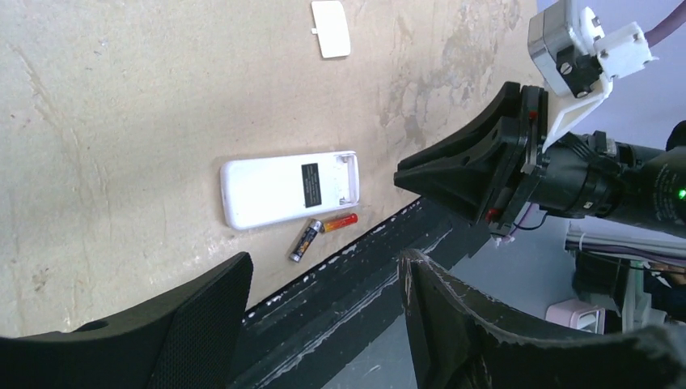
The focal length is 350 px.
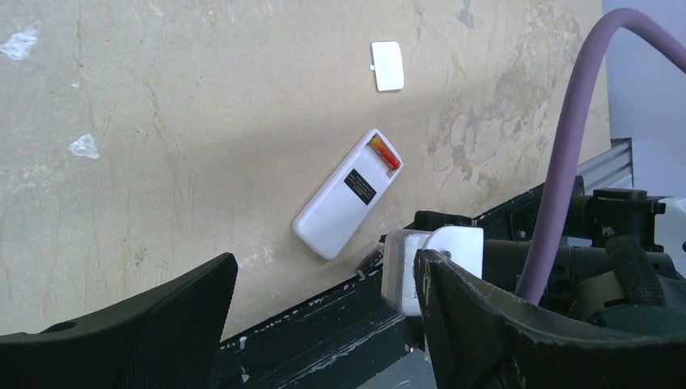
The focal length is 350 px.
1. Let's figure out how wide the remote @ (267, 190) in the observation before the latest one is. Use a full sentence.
Measured across, the remote @ (267, 190) in the observation before the latest one comes to 5.2 centimetres.
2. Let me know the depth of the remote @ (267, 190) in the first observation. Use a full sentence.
The depth of the remote @ (267, 190) in the first observation is 27.4 centimetres.
